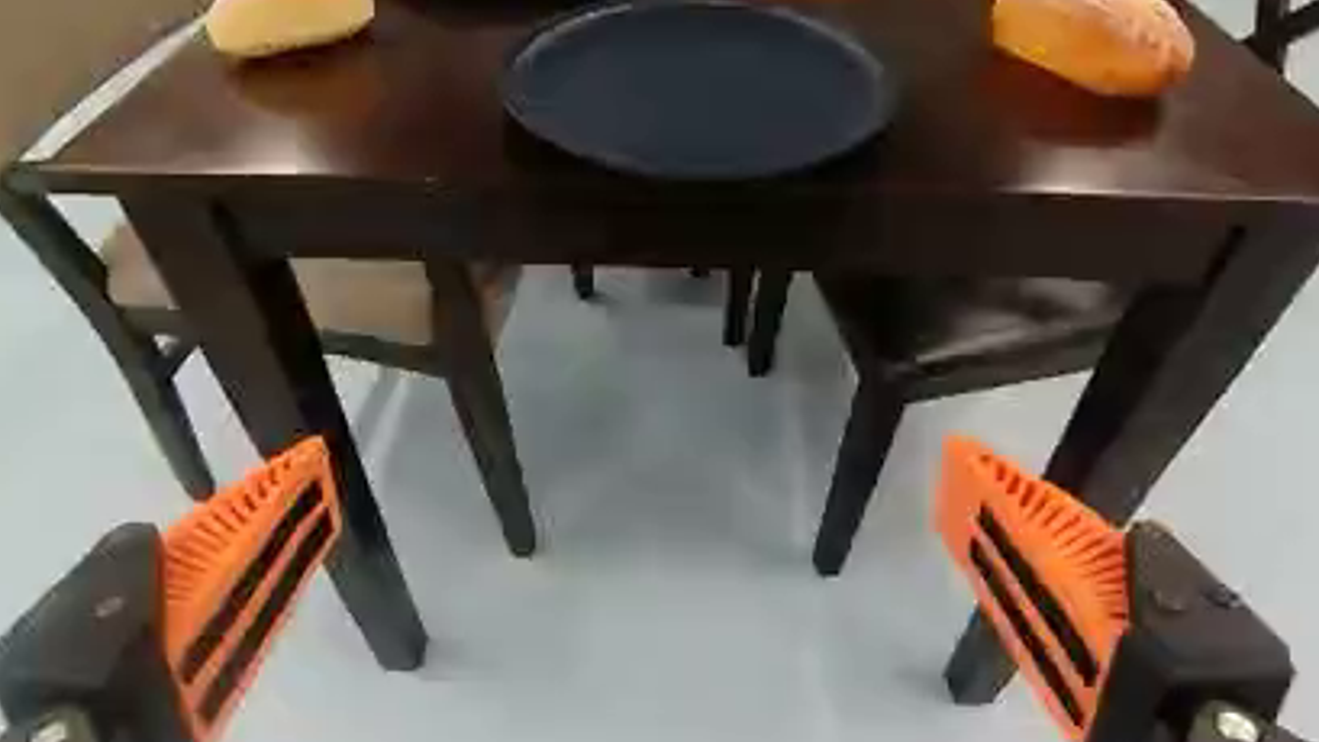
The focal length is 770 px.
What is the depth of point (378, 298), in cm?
73.4
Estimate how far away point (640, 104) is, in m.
0.467
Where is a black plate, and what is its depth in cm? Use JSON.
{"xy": [659, 88], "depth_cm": 48.6}
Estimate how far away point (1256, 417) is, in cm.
114.0
